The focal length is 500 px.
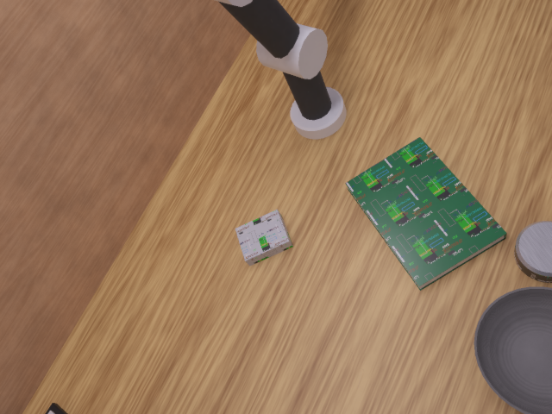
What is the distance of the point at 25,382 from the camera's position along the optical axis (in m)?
0.883

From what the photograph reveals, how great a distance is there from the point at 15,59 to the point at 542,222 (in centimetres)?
78.6

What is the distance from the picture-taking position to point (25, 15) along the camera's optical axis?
0.705 metres

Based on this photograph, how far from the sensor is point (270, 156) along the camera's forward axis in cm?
98.0

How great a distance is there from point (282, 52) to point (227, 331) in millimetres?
461

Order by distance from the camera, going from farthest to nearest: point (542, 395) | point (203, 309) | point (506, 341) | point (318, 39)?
point (203, 309), point (318, 39), point (506, 341), point (542, 395)

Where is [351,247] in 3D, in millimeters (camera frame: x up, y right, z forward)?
(-67, 126, 840)

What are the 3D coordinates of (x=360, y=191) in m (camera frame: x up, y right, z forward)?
(0.027, 0.145, 0.859)

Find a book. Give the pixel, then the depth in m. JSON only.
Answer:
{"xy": [424, 213], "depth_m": 0.804}

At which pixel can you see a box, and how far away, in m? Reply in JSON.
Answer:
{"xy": [263, 237], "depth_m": 0.873}

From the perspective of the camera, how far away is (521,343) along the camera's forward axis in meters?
0.691

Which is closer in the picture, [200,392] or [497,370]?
[497,370]

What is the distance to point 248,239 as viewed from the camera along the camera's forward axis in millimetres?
881

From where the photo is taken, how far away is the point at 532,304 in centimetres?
69.1

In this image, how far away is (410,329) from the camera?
75.1 cm

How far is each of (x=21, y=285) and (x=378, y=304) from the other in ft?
1.888

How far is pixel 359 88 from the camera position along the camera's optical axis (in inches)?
38.84

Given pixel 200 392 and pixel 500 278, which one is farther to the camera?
pixel 200 392

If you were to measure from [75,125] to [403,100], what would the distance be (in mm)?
581
